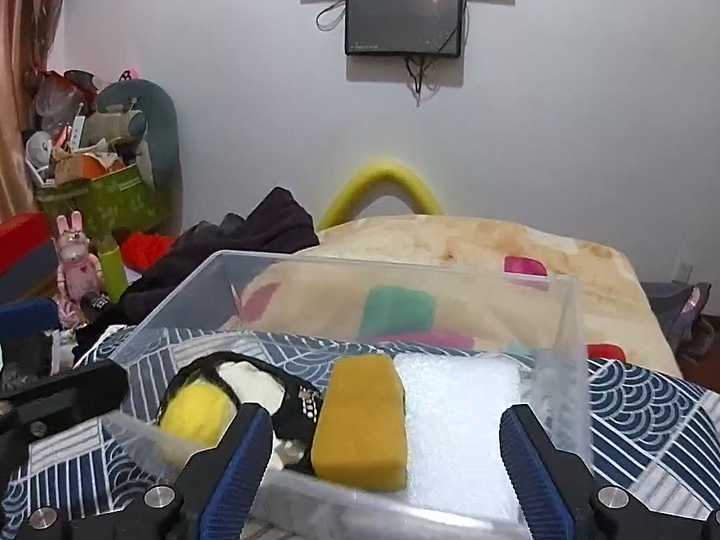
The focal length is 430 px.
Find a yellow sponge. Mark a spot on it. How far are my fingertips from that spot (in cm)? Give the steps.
Where the fingertips would meet: pixel (386, 426), depth ≈ 12.9 cm
Yellow sponge: pixel (358, 447), depth ≈ 17.0 cm
Ahead = object depth - fingertip depth = 17.0 - 12.9 = 4.1 cm
Right of the fingertips ≈ -1.1 cm
Down from the fingertips ≈ 2.1 cm
Distance = √(ahead² + right² + down²) = √(4.1² + (-1.1)² + 2.1²) = 4.7 cm
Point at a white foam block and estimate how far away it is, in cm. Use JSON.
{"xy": [458, 400], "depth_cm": 22.4}
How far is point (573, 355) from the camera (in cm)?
19.0
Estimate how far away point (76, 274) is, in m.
0.900
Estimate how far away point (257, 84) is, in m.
1.431
